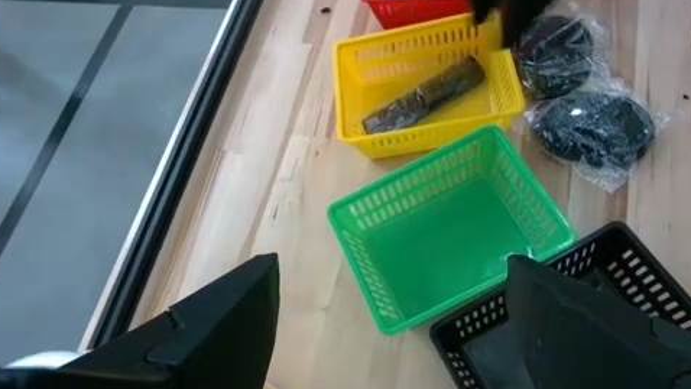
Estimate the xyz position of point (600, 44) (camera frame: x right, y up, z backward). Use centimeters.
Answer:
(23.9, 14.1, -43.5)

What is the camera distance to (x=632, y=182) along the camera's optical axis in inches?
14.89

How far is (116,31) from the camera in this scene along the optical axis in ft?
6.41

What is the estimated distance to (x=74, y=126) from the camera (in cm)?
177.9

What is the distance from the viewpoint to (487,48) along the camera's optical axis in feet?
1.44

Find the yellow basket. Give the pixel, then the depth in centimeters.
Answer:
(428, 90), 44.7 centimeters

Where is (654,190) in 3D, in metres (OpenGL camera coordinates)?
(0.249, 0.004, -0.371)

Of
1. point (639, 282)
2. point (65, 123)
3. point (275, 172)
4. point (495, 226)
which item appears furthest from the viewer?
point (65, 123)

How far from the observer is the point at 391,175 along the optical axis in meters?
0.37

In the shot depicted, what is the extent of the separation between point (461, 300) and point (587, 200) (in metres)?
0.15

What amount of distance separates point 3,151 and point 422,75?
1951mm

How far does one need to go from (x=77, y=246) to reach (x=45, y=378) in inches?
68.34

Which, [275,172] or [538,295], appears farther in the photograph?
[275,172]

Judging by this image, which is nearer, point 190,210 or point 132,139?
point 190,210

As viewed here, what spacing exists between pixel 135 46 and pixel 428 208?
6.004ft

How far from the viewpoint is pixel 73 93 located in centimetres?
186.0

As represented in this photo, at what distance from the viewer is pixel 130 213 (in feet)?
5.04

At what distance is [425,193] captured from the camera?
40.2 cm
